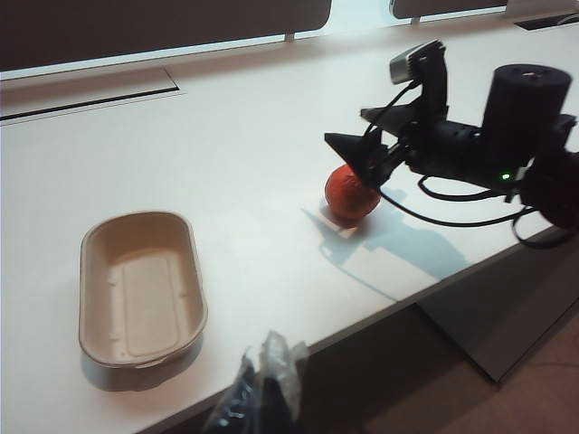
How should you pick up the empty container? Grip it gently by one of its side walls and keep it level as you lift.
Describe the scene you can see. A white table holds an empty, shallow beige container on the left and a round reddish-orange object on the right. A black robot arm with a cable and a small green light is reaching over the round object. Dark panels stand along the back of the table, and a blurry gripper tip shows at the bottom edge.
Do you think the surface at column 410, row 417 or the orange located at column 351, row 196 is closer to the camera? The orange located at column 351, row 196
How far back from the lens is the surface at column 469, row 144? About 40.6 centimetres
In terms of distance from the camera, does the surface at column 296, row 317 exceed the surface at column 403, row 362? No
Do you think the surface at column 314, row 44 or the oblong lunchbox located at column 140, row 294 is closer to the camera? The oblong lunchbox located at column 140, row 294
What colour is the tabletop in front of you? The tabletop is white.
